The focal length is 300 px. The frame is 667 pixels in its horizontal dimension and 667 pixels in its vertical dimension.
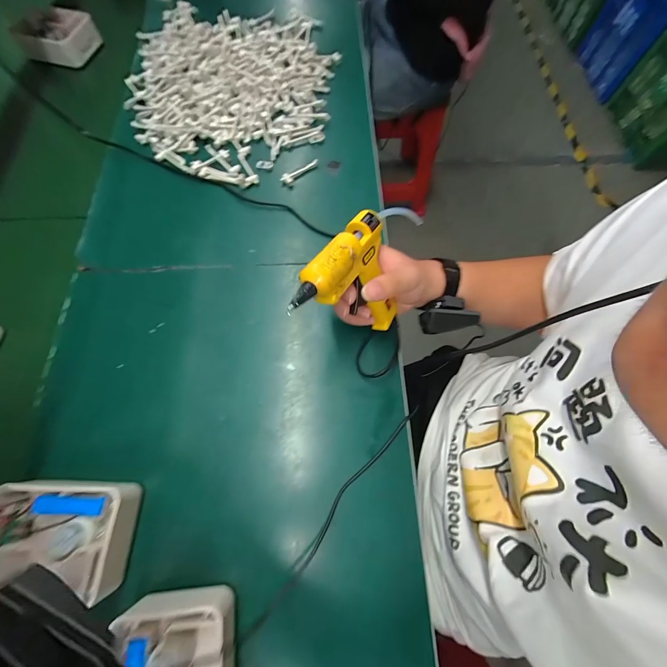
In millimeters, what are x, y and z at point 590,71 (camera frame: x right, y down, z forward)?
(1406, -1438, 1619)

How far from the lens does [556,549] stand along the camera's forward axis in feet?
0.665

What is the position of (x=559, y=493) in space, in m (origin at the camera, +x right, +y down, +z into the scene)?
(0.174, 0.123, 0.228)

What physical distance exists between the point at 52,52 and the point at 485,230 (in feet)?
5.790

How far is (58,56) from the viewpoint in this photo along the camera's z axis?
56.2cm

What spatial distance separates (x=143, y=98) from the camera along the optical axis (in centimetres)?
51.7

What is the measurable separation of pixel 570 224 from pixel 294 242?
1856 mm

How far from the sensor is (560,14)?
1775mm

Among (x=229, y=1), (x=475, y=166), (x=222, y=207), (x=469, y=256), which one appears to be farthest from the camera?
(x=469, y=256)

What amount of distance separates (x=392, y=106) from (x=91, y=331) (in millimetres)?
986

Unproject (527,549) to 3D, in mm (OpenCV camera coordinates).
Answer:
(175, 195, 267)

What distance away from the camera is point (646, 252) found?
0.221 m

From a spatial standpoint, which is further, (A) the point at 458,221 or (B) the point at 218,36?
(A) the point at 458,221

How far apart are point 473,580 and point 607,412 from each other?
0.740 feet

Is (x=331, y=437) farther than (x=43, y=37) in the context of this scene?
No

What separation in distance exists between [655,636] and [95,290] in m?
0.581

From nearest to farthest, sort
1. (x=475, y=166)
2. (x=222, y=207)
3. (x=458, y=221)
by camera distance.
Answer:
1. (x=222, y=207)
2. (x=475, y=166)
3. (x=458, y=221)

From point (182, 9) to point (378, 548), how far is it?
3.424ft

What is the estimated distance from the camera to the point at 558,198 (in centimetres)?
155.1

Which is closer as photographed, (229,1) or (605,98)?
(229,1)

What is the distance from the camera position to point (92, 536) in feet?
0.930

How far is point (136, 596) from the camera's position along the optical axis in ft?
0.933

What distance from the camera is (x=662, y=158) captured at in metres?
1.420
